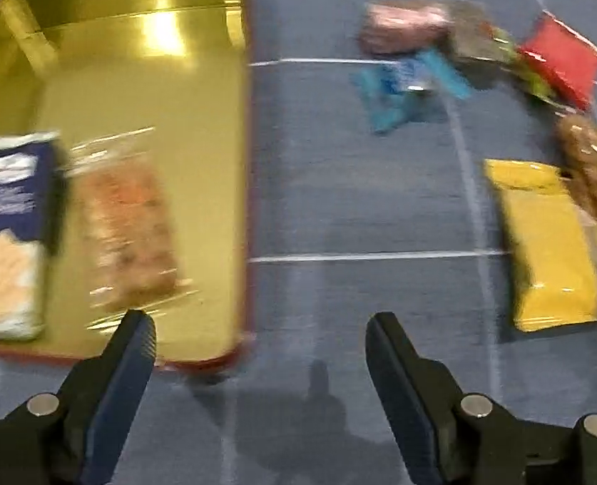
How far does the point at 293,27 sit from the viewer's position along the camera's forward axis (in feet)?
0.85

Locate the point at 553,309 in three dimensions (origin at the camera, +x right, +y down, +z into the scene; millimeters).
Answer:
(120, 34, 180)

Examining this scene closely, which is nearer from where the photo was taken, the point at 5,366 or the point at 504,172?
the point at 5,366

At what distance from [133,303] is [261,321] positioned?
59 millimetres

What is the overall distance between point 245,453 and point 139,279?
89 mm

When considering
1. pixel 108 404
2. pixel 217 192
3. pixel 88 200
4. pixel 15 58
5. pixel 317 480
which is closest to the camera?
pixel 108 404

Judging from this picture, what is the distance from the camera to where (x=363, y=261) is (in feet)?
0.68

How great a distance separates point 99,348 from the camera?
0.19 m

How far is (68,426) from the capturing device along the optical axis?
0.07m

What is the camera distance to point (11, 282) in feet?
0.58

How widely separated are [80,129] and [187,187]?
0.08 meters

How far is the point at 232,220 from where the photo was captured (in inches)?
8.30

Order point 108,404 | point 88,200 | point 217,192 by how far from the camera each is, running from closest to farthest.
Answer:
1. point 108,404
2. point 88,200
3. point 217,192

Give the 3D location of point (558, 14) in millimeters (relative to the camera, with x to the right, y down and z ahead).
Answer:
(224, -182, 284)

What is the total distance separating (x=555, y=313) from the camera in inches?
7.08

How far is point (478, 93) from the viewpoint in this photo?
24.7 centimetres

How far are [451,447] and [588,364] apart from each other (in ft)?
0.57

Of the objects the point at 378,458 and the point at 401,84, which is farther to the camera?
the point at 401,84

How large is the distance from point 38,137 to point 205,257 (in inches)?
4.61

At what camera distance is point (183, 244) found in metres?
0.21

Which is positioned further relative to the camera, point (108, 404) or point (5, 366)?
point (5, 366)

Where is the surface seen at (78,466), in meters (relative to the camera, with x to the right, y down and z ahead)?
(-0.037, 0.041, 0.063)

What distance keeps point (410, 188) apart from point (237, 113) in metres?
0.10
